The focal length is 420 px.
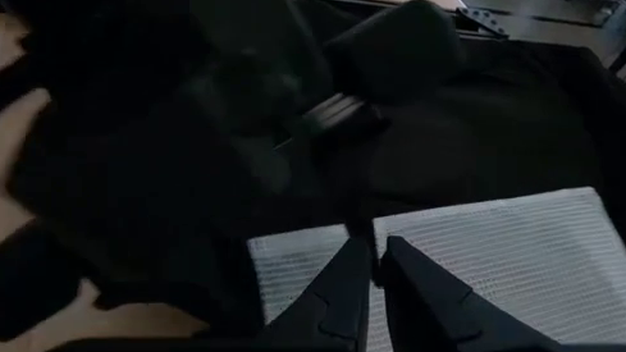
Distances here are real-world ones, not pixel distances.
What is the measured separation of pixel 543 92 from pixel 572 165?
8.3 centimetres

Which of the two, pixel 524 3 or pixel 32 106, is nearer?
pixel 32 106

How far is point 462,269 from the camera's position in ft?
0.806

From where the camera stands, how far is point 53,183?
0.295 feet

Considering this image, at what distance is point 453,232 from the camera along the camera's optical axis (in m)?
0.257

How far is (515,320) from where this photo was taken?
0.061 m

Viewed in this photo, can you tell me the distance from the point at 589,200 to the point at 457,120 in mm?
119

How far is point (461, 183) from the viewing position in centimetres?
30.6

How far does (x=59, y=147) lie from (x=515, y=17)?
3613mm

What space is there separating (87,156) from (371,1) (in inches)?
20.19

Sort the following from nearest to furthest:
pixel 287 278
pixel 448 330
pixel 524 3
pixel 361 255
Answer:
1. pixel 448 330
2. pixel 361 255
3. pixel 287 278
4. pixel 524 3

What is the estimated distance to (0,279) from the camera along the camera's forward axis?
136mm

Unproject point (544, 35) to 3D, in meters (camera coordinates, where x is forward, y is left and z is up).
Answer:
(3.032, -1.746, 1.060)

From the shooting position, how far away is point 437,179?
0.307 meters

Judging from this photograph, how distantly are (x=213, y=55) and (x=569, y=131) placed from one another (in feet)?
1.113

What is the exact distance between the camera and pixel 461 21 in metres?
0.570

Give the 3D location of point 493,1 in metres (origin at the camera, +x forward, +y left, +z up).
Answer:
(3.177, -1.413, 1.360)

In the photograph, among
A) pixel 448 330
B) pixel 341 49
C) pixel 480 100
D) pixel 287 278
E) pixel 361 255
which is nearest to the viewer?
pixel 448 330

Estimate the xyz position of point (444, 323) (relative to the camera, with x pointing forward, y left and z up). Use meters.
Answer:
(0.061, -0.020, -0.022)

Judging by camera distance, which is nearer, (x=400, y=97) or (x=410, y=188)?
(x=400, y=97)

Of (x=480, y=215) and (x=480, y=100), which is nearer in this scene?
(x=480, y=215)

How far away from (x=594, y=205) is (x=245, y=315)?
24.9 centimetres

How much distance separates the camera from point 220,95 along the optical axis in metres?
0.086
